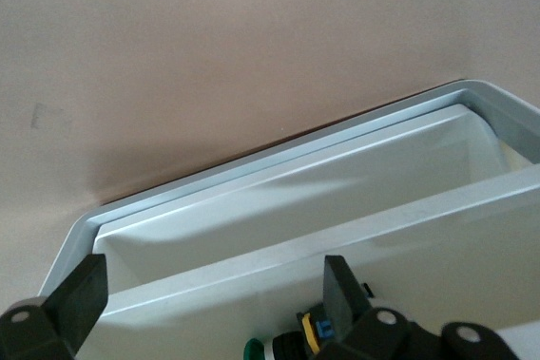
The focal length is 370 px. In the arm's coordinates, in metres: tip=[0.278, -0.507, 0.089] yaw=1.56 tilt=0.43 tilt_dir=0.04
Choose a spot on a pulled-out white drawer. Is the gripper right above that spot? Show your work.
Pulled-out white drawer: at (265, 172)
Where the gripper would land: (219, 155)
Error right in the picture ~ 0.030 m
Error up in the picture ~ 0.000 m
Picture right, in the arm's axes = (cos(yaw), sin(yaw)) = (cos(1.56), sin(1.56)) = (0.011, 1.000)
Picture up, in the arm's axes = (-sin(yaw), cos(yaw)) = (-1.000, 0.011)
Move = error right * picture right + error up * picture up = 0.030 * (0.011, 1.000) + 0.000 * (-1.000, 0.011) = (0.000, 0.030) m
New position = tip + move = (0.278, -0.507) + (0.000, 0.030) = (0.278, -0.477) m
Distance to move = sqrt(0.000**2 + 0.030**2) = 0.030 m
Lined up (within 0.02 m)? 0.030 >= 0.02, so no
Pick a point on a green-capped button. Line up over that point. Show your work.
Green-capped button: at (298, 345)
Where the gripper would land: (219, 155)
Error right in the picture ~ 0.041 m
Error up in the picture ~ -0.054 m
Picture right, in the arm's axes = (cos(yaw), sin(yaw)) = (cos(1.56), sin(1.56)) = (0.011, 1.000)
Picture up, in the arm's axes = (-sin(yaw), cos(yaw)) = (-1.000, 0.011)
Move = error right * picture right + error up * picture up = 0.041 * (0.011, 1.000) + (-0.054) * (-1.000, 0.011) = (0.054, 0.040) m
New position = tip + move = (0.278, -0.507) + (0.054, 0.040) = (0.332, -0.467) m
Distance to move = sqrt(0.054**2 + 0.040**2) = 0.067 m
Already lined up (within 0.02 m)? 0.067 >= 0.02, so no
